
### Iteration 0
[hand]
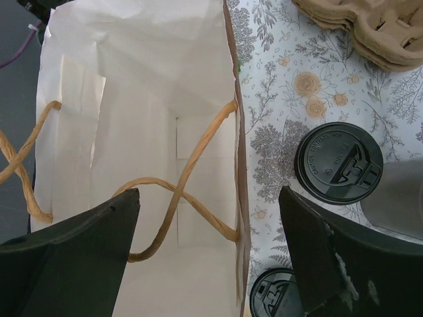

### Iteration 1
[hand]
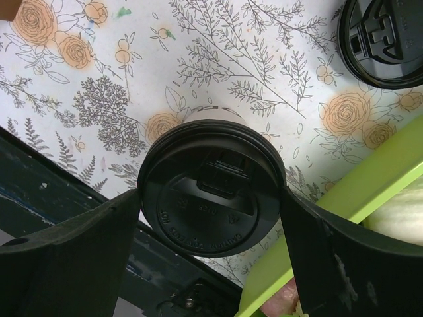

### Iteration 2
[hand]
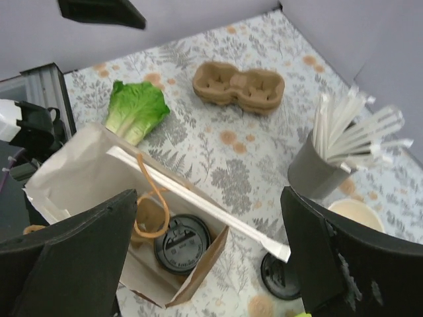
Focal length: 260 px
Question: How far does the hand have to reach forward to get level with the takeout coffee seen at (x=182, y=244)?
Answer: 7.3 centimetres

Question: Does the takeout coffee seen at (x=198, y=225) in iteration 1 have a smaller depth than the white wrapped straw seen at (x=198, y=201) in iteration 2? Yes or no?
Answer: yes

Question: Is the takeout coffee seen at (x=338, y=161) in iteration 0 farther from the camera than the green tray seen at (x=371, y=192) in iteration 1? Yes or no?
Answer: yes

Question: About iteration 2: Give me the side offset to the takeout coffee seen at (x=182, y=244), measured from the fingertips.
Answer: left: 4.3 centimetres

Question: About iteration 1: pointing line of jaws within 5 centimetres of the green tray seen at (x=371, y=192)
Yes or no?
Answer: no

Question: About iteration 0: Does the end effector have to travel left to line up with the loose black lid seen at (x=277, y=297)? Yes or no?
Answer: no

